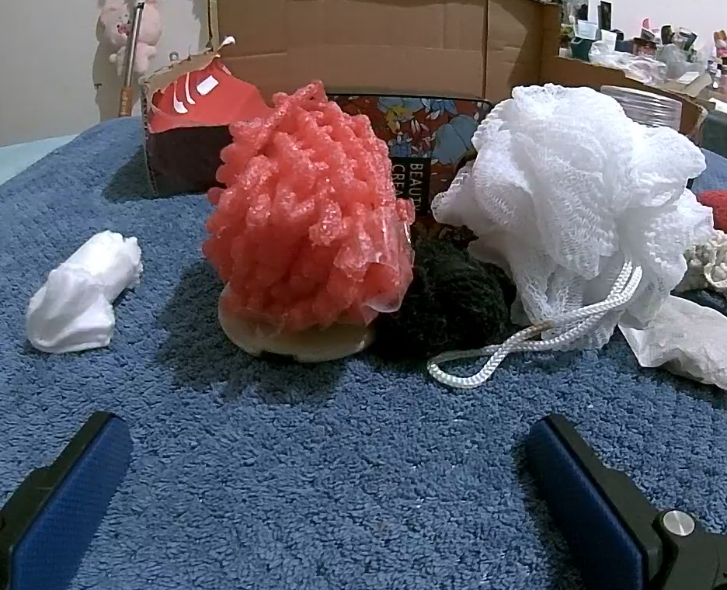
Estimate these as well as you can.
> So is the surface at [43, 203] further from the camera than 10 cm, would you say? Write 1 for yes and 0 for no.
1
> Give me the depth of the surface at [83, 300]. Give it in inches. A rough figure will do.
That's 5 in.
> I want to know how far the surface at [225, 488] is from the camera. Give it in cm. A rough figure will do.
It's 9 cm away.
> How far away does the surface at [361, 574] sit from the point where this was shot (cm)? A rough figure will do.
It's roughly 8 cm from the lens.
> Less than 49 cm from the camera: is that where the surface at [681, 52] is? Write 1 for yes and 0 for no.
0
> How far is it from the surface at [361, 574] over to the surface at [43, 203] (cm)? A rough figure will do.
~28 cm
